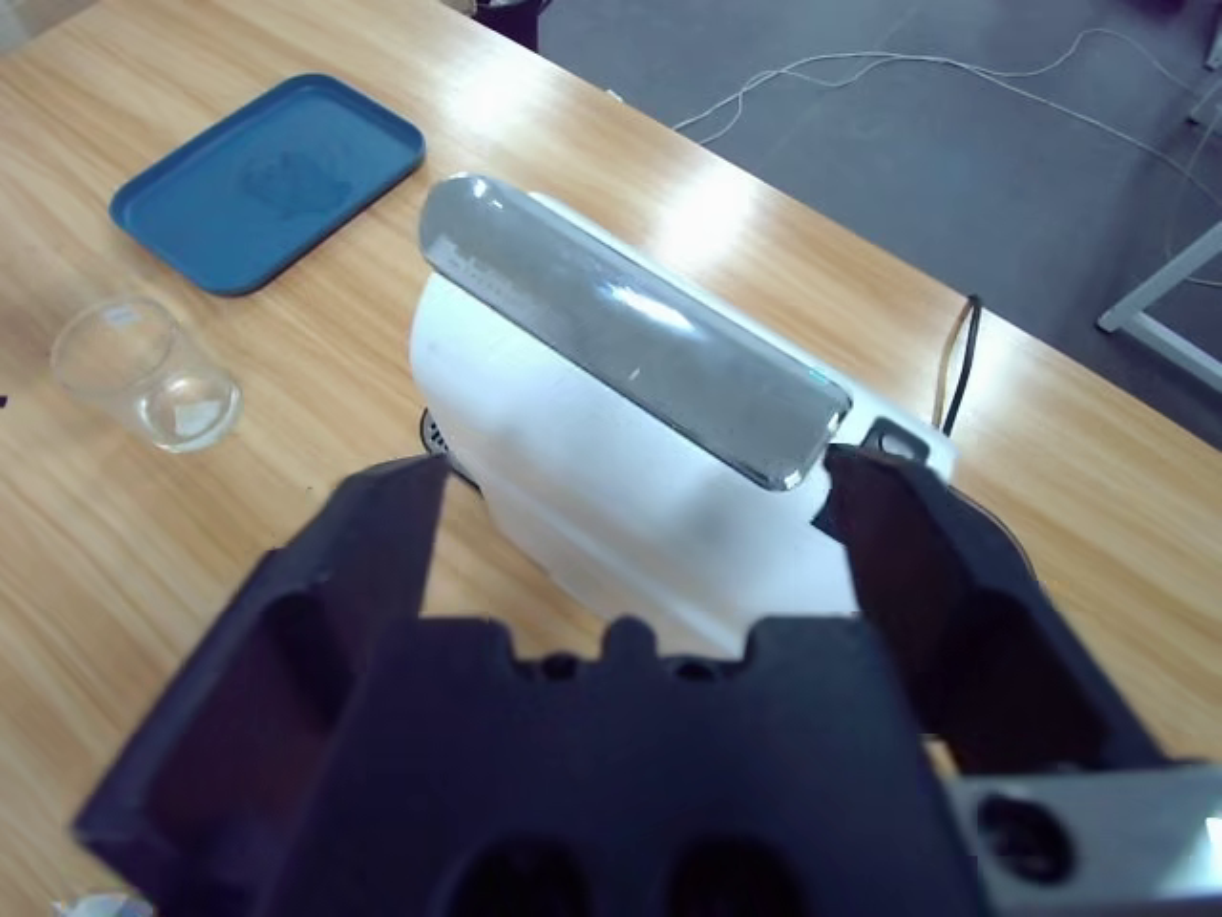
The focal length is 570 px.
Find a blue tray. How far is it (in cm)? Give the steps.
Pixel: (252, 191)
Edges: (161, 256), (383, 107)
Apparent size = √((383 − 161)² + (256 − 107)²) = 267 px
Actual size ≈ 23.4 cm
Depth = focal length × actual size ÷ apparent size = 570 × 23.4 ÷ 267 = 50.0 cm
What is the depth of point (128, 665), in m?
0.341
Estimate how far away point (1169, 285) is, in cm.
130.0
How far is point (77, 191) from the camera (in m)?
0.472
